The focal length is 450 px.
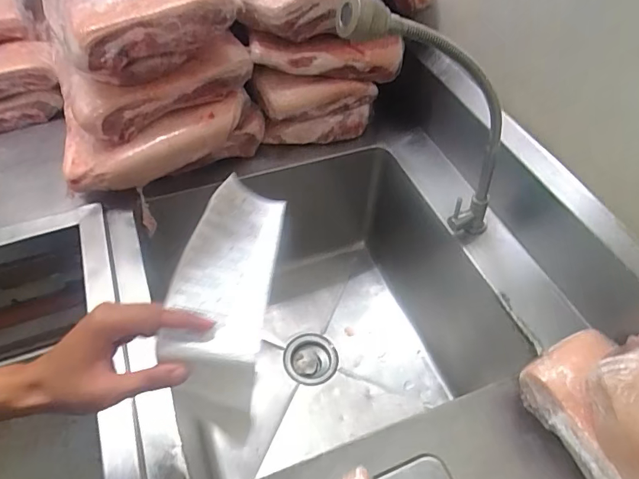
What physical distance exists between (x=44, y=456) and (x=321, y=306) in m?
1.02

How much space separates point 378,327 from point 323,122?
0.49m

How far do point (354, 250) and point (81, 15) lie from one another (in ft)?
2.53

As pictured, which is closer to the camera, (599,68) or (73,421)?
(599,68)

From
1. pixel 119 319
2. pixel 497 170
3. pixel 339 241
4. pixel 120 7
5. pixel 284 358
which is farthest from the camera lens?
pixel 339 241

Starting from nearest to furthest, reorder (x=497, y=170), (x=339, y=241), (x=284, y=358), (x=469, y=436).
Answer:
(x=469, y=436), (x=497, y=170), (x=284, y=358), (x=339, y=241)

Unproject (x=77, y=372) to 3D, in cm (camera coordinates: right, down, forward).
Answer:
(-18.9, 10.4, 35.2)

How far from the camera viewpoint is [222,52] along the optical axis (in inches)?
30.33

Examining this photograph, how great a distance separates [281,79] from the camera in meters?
0.83

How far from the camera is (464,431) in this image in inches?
22.77

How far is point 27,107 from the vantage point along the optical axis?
3.108ft

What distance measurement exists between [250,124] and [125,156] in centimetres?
24.3

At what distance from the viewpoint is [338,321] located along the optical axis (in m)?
1.07

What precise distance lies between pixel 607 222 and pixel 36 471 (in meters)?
1.59

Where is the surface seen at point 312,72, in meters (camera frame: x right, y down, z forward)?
(-0.014, -0.308, 0.834)

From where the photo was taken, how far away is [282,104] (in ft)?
2.86

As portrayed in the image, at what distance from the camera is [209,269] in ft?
1.38

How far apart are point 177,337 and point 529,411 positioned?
0.46 meters

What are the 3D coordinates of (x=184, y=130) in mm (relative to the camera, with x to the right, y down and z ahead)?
(-231, -186, 769)

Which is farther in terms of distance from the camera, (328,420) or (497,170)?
(328,420)

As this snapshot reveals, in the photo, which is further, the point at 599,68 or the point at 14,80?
the point at 14,80

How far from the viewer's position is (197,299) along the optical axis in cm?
40.5

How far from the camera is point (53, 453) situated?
1382 millimetres
